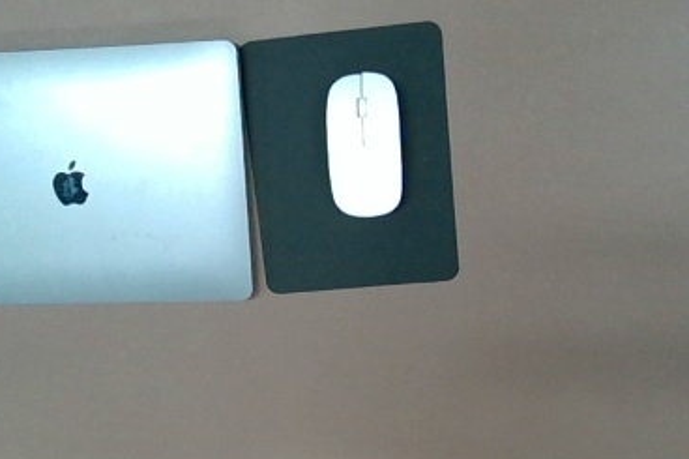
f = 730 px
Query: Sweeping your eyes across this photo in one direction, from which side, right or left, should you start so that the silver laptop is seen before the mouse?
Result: left
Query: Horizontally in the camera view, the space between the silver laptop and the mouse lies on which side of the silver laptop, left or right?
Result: right
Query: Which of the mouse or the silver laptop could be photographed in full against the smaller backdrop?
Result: the mouse
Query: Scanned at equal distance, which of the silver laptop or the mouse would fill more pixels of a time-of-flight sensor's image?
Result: the silver laptop
